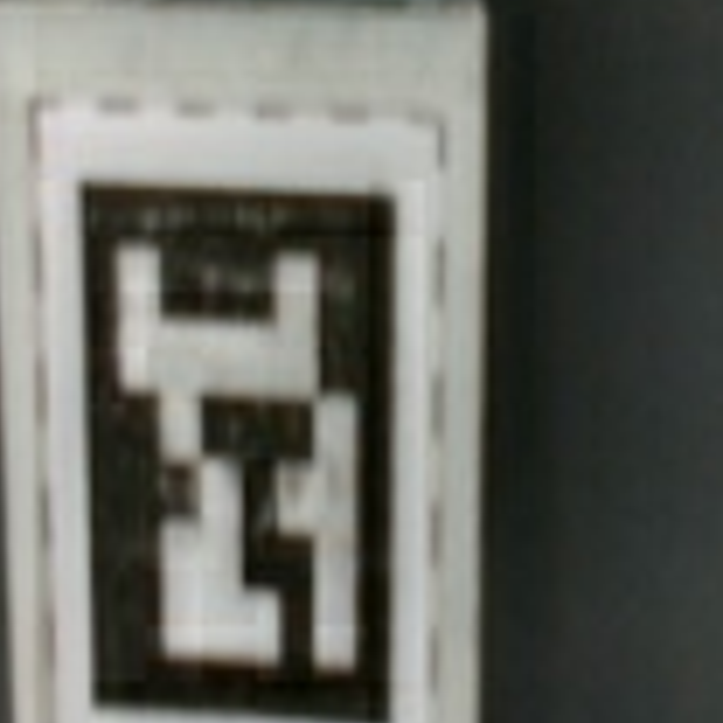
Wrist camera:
Range to pixel 93,198? (in cm) Round it. Digits only.
Answer: 7
Range to pixel 650,392? (in cm) Round it. Digits only.
Answer: 10
Range to pixel 17,59? (in cm) Round it. Digits only.
Answer: 7
Range to pixel 38,434? (in cm) Round it. Digits only.
Answer: 7
